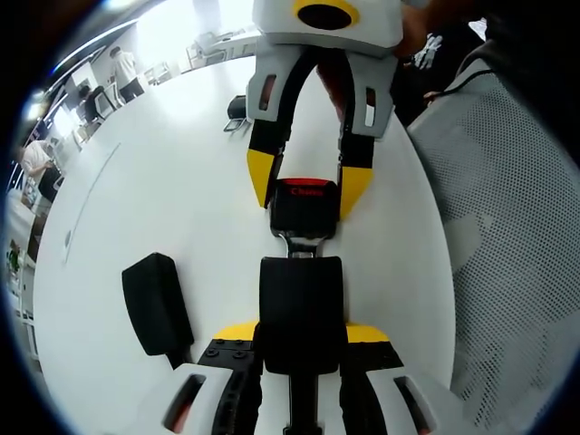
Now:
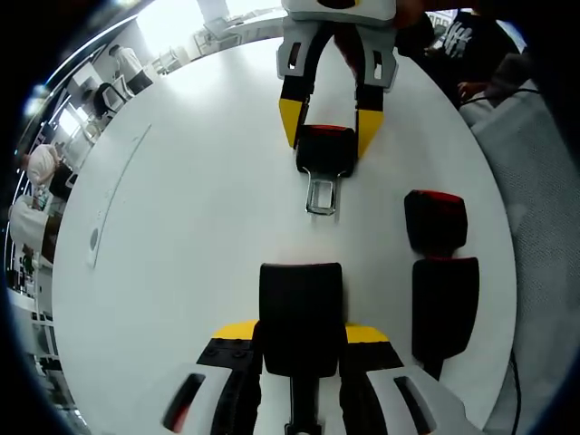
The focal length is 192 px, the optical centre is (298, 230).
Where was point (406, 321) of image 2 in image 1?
hidden
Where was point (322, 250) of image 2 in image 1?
[193, 246]
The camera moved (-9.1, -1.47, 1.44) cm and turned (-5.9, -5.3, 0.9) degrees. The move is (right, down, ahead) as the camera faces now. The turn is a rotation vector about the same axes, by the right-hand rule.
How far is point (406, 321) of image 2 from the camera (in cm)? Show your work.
In image 1: hidden, so can't triangulate
Depth: about 11.2 cm
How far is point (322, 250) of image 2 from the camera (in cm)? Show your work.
In image 1: (193, 246)
Lens distortion: too large to triangulate
Depth: about 13.7 cm
